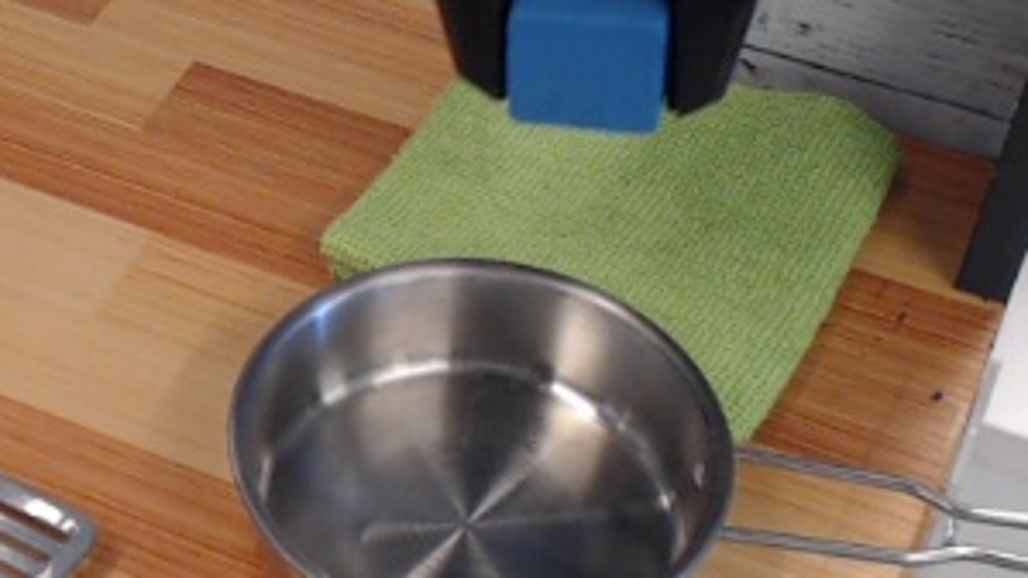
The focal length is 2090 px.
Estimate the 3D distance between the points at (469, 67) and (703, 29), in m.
0.048
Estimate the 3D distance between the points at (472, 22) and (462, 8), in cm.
0.4
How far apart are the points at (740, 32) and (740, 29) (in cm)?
0.1
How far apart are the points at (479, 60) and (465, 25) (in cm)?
1.0
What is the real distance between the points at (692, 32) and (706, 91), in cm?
1.7
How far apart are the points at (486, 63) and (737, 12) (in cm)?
5.2
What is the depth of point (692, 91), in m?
0.414
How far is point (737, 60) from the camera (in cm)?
40.5
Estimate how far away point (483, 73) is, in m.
0.423
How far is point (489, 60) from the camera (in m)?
0.420
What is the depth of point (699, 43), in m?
0.402
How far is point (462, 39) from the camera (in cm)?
41.6
